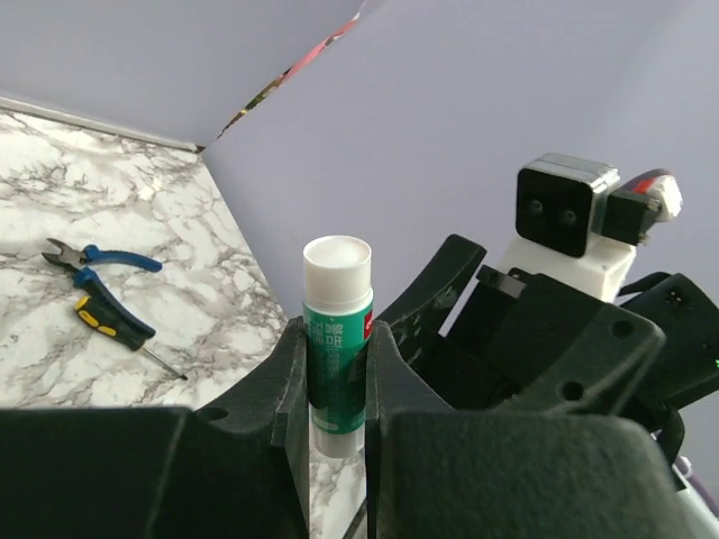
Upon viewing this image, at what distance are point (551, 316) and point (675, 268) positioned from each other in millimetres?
592

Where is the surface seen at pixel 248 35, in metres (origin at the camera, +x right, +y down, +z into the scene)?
(-0.180, -0.377, 0.687)

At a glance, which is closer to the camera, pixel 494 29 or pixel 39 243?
pixel 39 243

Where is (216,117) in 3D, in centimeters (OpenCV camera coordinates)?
(-28.2, -30.2, 84.0)

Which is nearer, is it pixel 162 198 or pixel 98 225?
pixel 98 225

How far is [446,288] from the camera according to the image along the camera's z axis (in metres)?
0.215

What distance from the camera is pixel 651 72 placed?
0.634 m

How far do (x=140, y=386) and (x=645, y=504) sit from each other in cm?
55.6

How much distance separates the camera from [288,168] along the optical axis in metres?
0.851

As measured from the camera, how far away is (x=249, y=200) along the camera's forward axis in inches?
34.92

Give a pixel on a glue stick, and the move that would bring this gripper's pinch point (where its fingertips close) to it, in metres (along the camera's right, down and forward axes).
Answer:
(336, 292), offset (0.000, -0.014, -0.036)

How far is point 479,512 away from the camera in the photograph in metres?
0.029

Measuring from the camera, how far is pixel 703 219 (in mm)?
633

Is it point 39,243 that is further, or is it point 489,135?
point 489,135

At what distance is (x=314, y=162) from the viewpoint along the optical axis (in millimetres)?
831

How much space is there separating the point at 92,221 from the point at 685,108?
829 mm

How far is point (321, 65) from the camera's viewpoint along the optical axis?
0.808 m

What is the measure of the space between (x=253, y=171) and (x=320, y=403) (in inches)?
32.06
